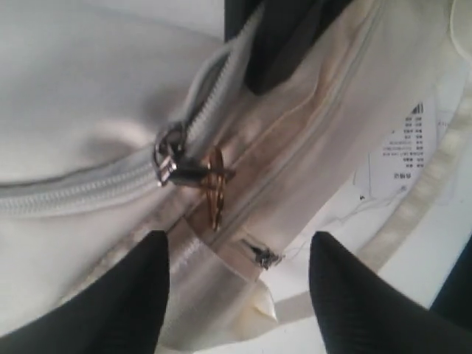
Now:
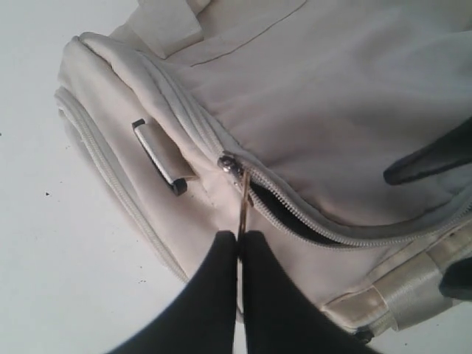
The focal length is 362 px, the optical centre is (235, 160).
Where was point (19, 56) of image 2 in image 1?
out of view
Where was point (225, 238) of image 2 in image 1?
on the gripper
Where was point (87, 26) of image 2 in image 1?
out of view
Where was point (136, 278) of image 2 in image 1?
out of view
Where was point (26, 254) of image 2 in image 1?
out of view
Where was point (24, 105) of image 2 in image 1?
out of view
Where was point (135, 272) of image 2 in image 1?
out of view
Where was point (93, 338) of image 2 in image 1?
out of view
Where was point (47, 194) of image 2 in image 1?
out of view
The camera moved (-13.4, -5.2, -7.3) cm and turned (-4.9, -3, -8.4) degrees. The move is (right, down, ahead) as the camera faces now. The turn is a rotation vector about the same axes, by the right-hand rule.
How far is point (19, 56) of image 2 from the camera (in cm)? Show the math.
Match in image 1: out of view, so can't triangulate
Depth by eye ≈ 48.5 cm
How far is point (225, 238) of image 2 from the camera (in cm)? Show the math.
Match in image 1: it moves with the camera, so can't triangulate
Depth by eye ≈ 10.8 cm
